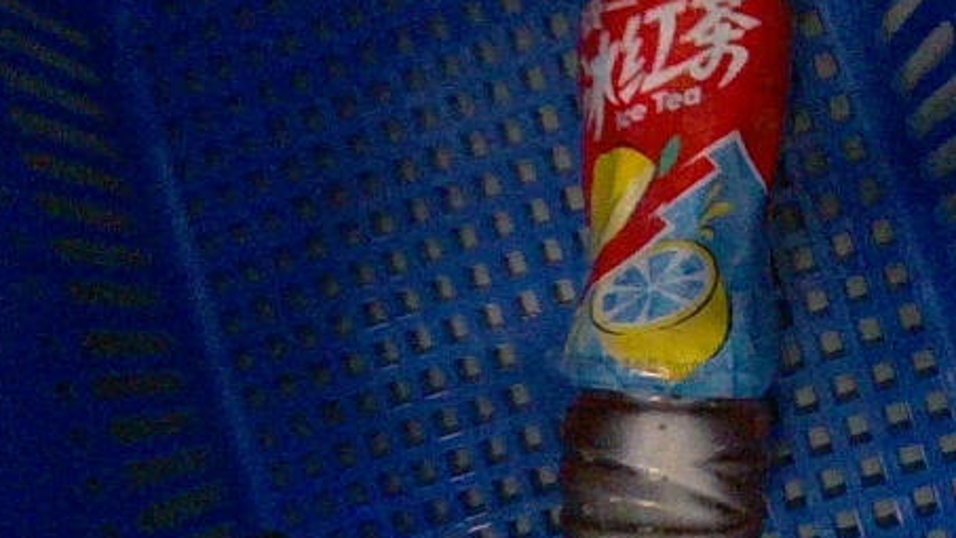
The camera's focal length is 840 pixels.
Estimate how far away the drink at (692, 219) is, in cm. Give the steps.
Real size ≈ 5.2 cm
Edges: (589, 215), (761, 222)
Size in the image = √((761 - 589)² + (222 - 215)²) = 172 px
Distance = focal length × real size / size in the image = 840 × 5.2 / 172 = 25.4 cm
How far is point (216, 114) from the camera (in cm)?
31.8
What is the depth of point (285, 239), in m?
0.314
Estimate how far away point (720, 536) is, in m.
0.237
